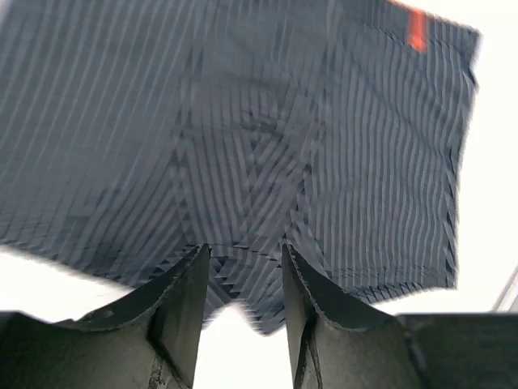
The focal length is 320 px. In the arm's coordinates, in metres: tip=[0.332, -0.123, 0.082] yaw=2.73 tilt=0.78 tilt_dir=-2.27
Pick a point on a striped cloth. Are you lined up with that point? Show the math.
Striped cloth: pixel (245, 127)
Where the gripper would land if it went straight down: (222, 222)
Error right in the image ≈ 0.016 m
Error up in the image ≈ 0.065 m
Image right, in the arm's axes = (cos(yaw), sin(yaw)) = (cos(2.73), sin(2.73)) = (-0.916, 0.400)
Image up, in the arm's axes = (-sin(yaw), cos(yaw)) = (-0.400, -0.916)
Move = error right × image right + error up × image up = 0.016 × (-0.916, 0.400) + 0.065 × (-0.400, -0.916) = (-0.041, -0.053) m
Goal = tip + move = (0.332, -0.123) + (-0.041, -0.053) = (0.291, -0.176) m
Distance to move = √((-0.041)² + (-0.053)²) = 0.067 m
Lined up (within 0.02 m)? 0.067 ≥ 0.02, so no
